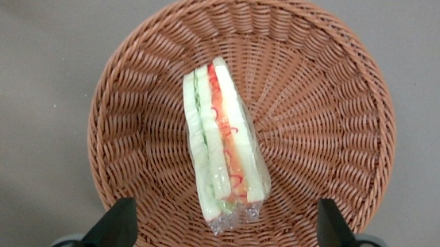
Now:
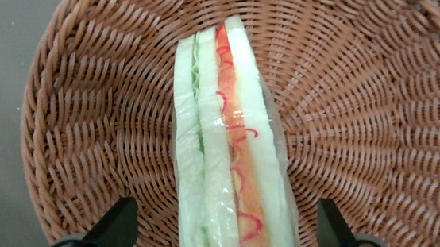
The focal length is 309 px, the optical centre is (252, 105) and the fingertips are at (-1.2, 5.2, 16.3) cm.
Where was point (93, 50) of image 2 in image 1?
[128, 88]
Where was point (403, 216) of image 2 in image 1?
[349, 180]
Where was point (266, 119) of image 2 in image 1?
[242, 121]
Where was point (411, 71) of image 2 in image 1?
[341, 80]
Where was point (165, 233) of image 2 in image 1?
[185, 210]
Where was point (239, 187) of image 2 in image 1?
[229, 160]
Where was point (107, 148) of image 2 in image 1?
[140, 154]
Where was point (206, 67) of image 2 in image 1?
[203, 92]
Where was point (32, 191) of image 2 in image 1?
[97, 184]
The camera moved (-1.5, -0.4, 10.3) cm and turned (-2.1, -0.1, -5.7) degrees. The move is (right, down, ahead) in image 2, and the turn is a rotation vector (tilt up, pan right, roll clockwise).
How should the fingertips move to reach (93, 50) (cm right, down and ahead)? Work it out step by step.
In image 1: (128, 88)
Lens distortion: small
Without the rotation = (128, 88) rotated by (2.1, 0.1, 5.7) degrees = (131, 64)
Parallax in x = 131 - 93 = 38 px
Pixels from centre = 131 - 252 = -121 px
Depth = (focal length · move right - pixels from centre · move ahead) / parallax = (309 · (-1.5) - (-121) · 10.3) / 38 = (-463.5 - (-1246.3)) / 38 = 782.8 / 38 = 20.6 cm
Right of the camera = (x - centre x) · depth / focal length = (93 - 252) · 20.6 / 309 = -10.6 cm
Down from the camera = (y - centre y) · depth / focal length = (50 - 105) · 20.6 / 309 = -3.7 cm
From the fingertips = (right, down, depth) - fingertips = (-10.6, -3.7, 20.6) - (-1.2, 5.2, 16.3) = (-9.4, -8.9, 4.3) cm
Would the fingertips close on that exact spot? no
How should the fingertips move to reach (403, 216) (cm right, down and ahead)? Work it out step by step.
In image 1: (349, 180)
Lens distortion: small
Without the rotation = (349, 180) rotated by (2.1, 0.1, 5.7) degrees = (341, 177)
Parallax in x = 341 - 403 = -62 px
Pixels from centre = 341 - 252 = 89 px
Depth = (focal length · move right - pixels from centre · move ahead) / parallax = (309 · (-1.5) - 89 · 10.3) / (-62) = (-463.5 - 916.7) / (-62) = -1380.2 / (-62) = 22.3 cm
Right of the camera = (x - centre x) · depth / focal length = (403 - 252) · 22.3 / 309 = 10.9 cm
Down from the camera = (y - centre y) · depth / focal length = (216 - 105) · 22.3 / 309 = 8.0 cm
From the fingertips = (right, down, depth) - fingertips = (10.9, 8.0, 22.3) - (-1.2, 5.2, 16.3) = (12.1, 2.8, 6.0) cm
Would the fingertips close on that exact spot? no
